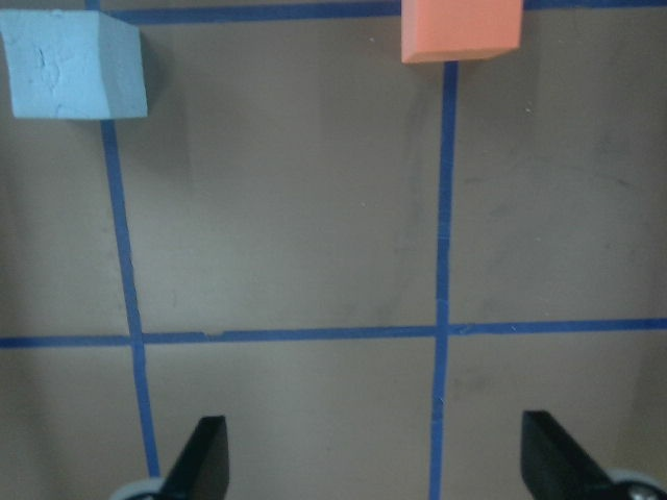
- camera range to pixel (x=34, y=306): 385 millimetres
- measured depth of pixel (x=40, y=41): 277 millimetres
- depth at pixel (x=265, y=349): 393 millimetres
